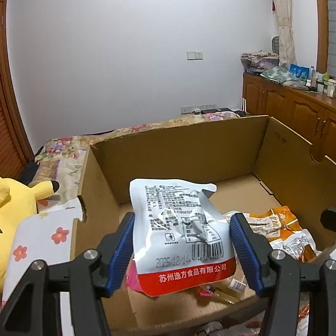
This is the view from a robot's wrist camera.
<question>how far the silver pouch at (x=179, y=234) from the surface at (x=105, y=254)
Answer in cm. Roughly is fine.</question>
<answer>4 centimetres</answer>
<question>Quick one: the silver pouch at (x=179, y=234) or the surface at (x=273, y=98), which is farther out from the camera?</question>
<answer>the surface at (x=273, y=98)</answer>
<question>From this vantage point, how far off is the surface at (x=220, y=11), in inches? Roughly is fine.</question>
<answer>58 inches</answer>
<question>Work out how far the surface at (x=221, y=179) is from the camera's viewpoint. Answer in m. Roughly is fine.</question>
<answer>0.35 metres</answer>
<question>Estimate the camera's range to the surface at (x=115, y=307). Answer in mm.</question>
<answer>139 millimetres</answer>
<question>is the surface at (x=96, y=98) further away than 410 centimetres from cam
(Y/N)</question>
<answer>N</answer>
